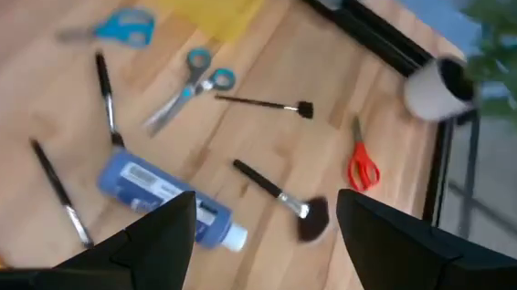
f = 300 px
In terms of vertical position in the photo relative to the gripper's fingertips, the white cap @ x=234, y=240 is further down.
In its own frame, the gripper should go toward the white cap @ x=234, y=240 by 2.3 centimeters left and 14.3 centimeters down.
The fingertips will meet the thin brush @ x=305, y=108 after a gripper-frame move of 8.0 centimeters right, 3.5 centimeters down and 35.1 centimeters forward.
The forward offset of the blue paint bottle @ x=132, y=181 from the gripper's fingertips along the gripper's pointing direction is 16.8 centimeters.
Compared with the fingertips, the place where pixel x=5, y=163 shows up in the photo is higher.
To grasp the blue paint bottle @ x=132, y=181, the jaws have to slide left.
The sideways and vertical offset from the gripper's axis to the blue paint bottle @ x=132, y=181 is 12.1 centimeters left and 6.9 centimeters down.
